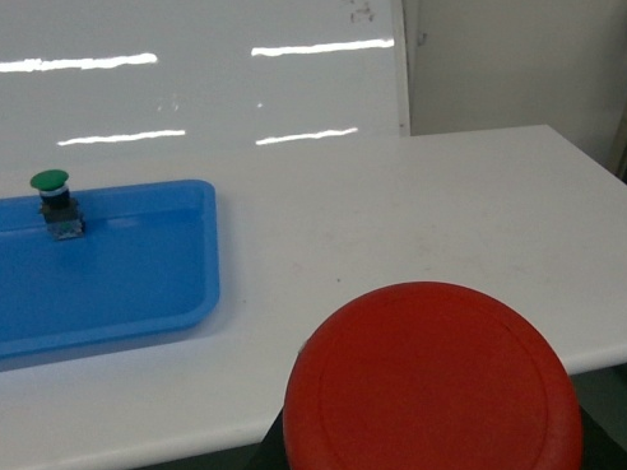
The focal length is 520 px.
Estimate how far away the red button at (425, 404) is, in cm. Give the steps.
Real span: about 3.9 cm
Edges: (284, 404), (577, 404)
Apparent span = 577 - 284 = 293 px
Distance from the camera = focal length * real span / apparent span = 520 * 3.9 / 293 = 6.9 cm
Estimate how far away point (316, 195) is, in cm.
69.3
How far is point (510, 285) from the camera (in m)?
0.563
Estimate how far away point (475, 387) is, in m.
0.068
